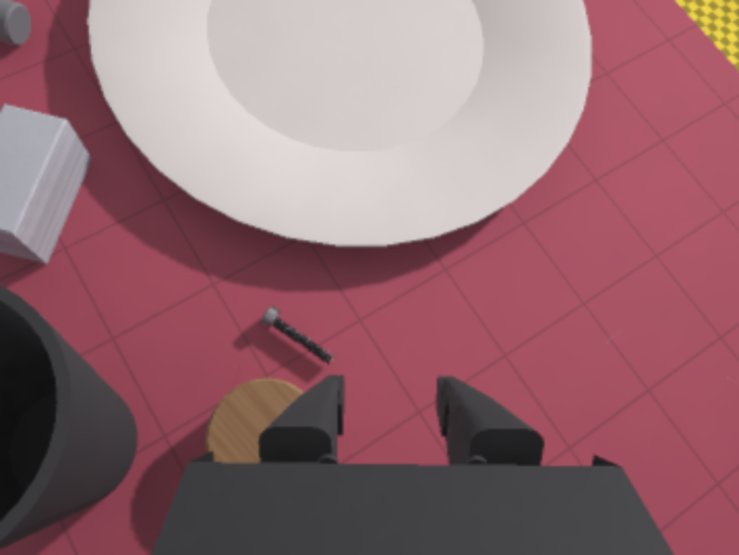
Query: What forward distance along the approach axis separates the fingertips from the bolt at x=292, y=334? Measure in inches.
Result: 1.9 in.
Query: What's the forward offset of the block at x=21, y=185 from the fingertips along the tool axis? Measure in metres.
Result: 0.054 m.
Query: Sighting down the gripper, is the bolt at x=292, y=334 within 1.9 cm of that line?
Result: No.
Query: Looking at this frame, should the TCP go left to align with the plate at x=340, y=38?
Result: Yes.
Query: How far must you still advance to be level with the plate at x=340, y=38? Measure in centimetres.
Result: 15.1 cm.
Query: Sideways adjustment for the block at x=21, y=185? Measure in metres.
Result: 0.136 m to the left.
